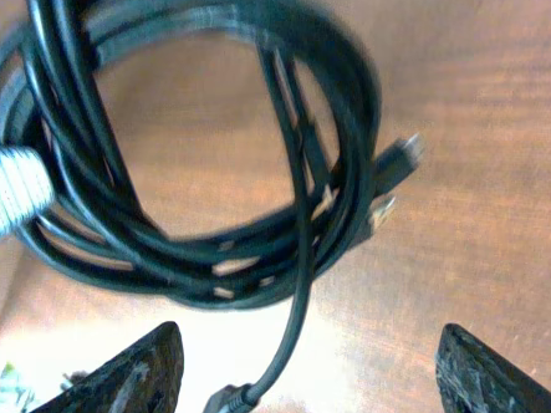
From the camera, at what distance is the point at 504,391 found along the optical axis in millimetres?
61

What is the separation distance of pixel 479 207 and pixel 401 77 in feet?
0.412

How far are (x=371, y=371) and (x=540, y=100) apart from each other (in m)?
0.204

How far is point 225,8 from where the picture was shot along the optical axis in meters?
0.114

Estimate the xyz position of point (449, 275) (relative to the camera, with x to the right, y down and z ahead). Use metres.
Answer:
(0.110, 0.043, 0.245)

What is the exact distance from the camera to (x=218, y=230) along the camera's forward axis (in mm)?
417

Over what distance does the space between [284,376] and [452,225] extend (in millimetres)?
170

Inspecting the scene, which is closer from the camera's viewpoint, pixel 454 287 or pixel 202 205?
pixel 454 287

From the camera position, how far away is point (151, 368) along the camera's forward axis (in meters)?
0.079

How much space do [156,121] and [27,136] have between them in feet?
1.547

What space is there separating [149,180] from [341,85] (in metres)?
0.461

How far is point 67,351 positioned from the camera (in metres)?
0.570

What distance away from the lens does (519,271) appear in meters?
0.218

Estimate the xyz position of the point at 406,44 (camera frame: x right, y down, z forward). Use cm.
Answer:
(10.6, -13.1, 31.6)

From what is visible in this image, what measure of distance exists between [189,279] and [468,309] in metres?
0.173

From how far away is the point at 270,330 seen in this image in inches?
13.15

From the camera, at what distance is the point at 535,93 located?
0.236 m

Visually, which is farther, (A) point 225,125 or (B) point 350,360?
(A) point 225,125

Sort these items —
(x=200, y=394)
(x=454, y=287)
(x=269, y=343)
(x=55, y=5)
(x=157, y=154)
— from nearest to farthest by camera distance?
1. (x=55, y=5)
2. (x=454, y=287)
3. (x=269, y=343)
4. (x=200, y=394)
5. (x=157, y=154)

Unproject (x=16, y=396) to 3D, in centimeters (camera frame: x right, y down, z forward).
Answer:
(-38.3, 28.3, 63.6)

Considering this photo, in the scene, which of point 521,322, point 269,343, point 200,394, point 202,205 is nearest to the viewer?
point 521,322

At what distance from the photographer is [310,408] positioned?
28.8 cm

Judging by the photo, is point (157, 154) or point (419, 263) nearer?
point (419, 263)
